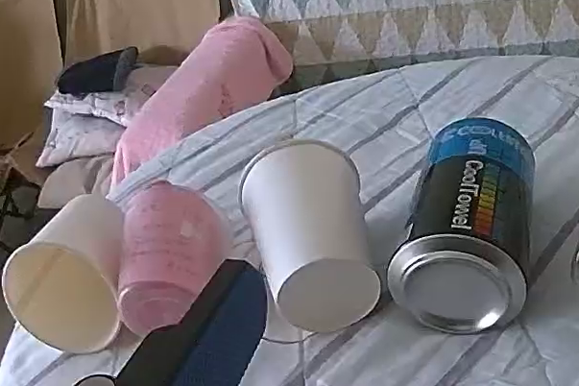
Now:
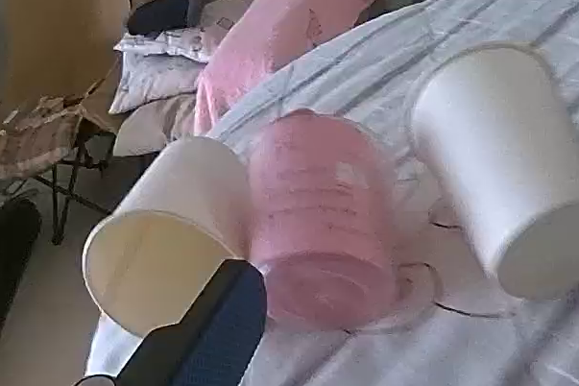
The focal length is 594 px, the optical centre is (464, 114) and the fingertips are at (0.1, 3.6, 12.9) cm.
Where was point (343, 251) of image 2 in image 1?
[179, 284]
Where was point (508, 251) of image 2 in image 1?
[280, 294]
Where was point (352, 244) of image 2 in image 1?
[186, 279]
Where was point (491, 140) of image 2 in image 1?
[286, 213]
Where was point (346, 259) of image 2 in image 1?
[181, 290]
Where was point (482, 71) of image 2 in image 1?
[290, 161]
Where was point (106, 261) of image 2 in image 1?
[21, 280]
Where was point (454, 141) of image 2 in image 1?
[263, 212]
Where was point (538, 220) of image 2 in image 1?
[295, 273]
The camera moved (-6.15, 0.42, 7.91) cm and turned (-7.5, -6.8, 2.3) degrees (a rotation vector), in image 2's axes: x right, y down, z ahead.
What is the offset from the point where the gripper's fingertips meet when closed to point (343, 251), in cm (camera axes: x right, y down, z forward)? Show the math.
Same point in image 1: (179, 284)
Lens distortion: too large to triangulate
Depth ≈ 19.4 cm
Right of the camera ≈ -4.1 cm
Down from the camera ≈ 4.6 cm
Offset = (right, down, depth) − fingertips = (-4.1, 4.6, 19.4) − (0.1, 3.6, 12.9) = (-4.2, 1.0, 6.5) cm
Would closing now pinch that exact spot? no
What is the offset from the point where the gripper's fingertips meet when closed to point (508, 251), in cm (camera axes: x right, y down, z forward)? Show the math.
Same point in image 1: (280, 294)
Lens distortion: too large to triangulate
Depth ≈ 19.0 cm
Right of the camera = (x − centre x) × depth ÷ focal length = (508 − 464) × 19.0 ÷ 594 = 1.4 cm
Down from the camera = (y − centre y) × depth ÷ focal length = (251 − 114) × 19.0 ÷ 594 = 4.4 cm
Offset = (right, down, depth) − fingertips = (1.4, 4.4, 19.0) − (0.1, 3.6, 12.9) = (1.3, 0.8, 6.1) cm
Would closing now pinch that exact spot? no
